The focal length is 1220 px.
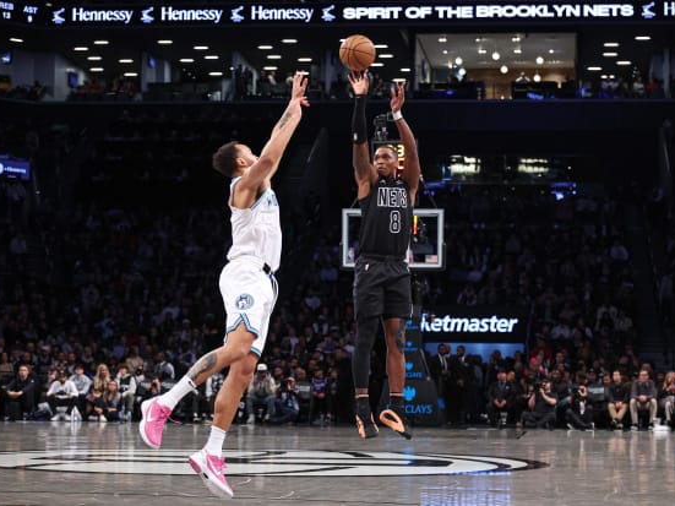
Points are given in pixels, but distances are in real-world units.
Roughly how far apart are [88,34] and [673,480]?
30.9m

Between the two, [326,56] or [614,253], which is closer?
[614,253]

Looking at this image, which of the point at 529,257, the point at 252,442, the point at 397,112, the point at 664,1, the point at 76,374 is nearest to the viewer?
the point at 397,112

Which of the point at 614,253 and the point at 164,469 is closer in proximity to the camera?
the point at 164,469

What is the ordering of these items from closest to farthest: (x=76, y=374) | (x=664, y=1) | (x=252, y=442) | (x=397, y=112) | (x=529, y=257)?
1. (x=397, y=112)
2. (x=252, y=442)
3. (x=76, y=374)
4. (x=529, y=257)
5. (x=664, y=1)

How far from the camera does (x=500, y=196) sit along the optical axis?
32.3m

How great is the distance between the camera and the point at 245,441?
48.8 ft

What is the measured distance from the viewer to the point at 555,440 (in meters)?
15.4

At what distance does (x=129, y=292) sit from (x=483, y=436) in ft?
41.6

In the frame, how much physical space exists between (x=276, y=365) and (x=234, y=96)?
584 inches

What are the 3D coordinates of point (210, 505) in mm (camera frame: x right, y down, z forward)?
(-773, 1531, 7389)

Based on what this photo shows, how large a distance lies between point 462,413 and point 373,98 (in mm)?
14439

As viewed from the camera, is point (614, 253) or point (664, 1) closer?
point (614, 253)

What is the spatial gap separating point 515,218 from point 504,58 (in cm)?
1058

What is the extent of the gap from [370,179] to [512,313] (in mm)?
15772

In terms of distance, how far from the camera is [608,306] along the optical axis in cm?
2483

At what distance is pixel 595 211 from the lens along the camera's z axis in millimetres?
31466

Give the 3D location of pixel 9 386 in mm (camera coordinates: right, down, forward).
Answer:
(-5856, 2382, 21748)

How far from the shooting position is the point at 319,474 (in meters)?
9.65

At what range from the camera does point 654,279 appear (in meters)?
27.8

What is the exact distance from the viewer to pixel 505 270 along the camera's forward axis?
26801mm

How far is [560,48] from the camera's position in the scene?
37761 millimetres

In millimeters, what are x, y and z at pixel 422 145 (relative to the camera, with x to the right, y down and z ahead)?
(2425, -3093, 34889)
